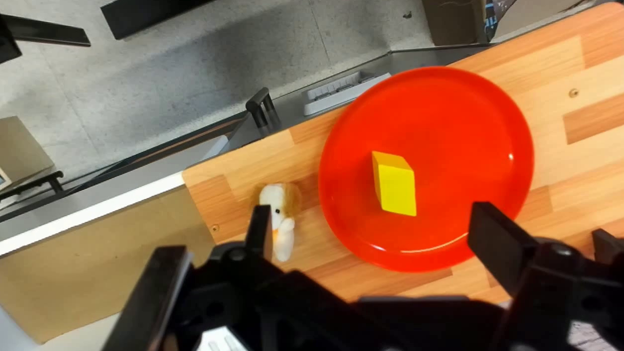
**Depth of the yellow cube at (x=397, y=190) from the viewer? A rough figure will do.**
28 centimeters.

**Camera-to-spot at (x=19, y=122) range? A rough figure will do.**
92 centimeters.

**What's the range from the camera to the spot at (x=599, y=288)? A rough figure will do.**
11 centimeters.

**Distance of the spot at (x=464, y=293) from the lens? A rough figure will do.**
36 centimeters.

